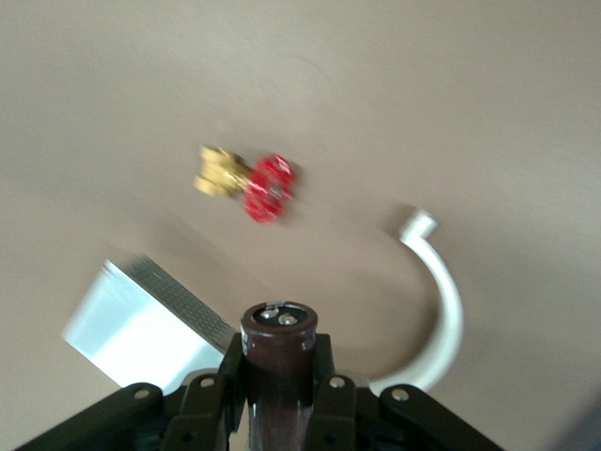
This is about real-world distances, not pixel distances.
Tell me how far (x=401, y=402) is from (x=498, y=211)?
21.5 cm

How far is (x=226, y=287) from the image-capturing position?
329 millimetres

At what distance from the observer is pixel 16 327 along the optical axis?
1.255ft

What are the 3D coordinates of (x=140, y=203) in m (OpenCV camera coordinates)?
(-0.146, -0.023, 0.325)

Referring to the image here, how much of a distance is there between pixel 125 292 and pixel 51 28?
0.753 ft

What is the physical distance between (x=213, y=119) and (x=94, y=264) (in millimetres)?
185

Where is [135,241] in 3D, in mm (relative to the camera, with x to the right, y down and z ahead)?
(-155, 11, 335)

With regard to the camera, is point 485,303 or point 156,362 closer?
point 485,303

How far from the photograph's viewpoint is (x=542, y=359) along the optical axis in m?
0.29

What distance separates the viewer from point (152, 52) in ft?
0.96

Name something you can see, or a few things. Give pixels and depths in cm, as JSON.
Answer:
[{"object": "electrolytic capacitor", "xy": [279, 357], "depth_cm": 12.8}]

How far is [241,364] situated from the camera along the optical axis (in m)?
0.14

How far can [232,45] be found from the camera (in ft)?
0.92

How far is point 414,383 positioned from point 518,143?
7.93 inches

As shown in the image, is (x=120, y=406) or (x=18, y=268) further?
(x=18, y=268)

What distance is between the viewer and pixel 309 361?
13.5 cm

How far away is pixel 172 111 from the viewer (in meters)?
0.30

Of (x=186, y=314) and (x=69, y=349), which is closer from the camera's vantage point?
(x=186, y=314)
